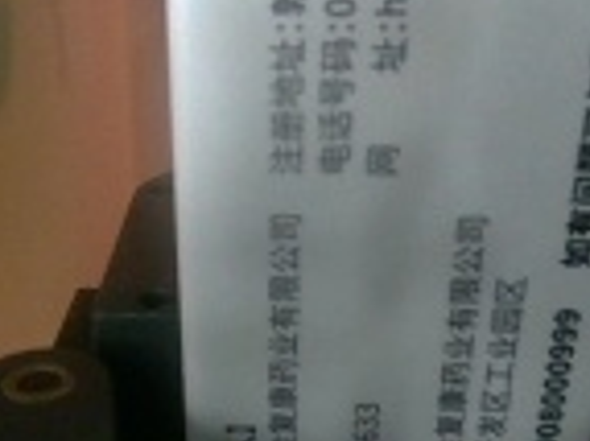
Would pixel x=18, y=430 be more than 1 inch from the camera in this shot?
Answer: Yes.
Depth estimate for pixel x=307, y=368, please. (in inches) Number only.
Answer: 2.8
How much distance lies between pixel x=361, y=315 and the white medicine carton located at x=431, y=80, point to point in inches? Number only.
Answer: 0.8
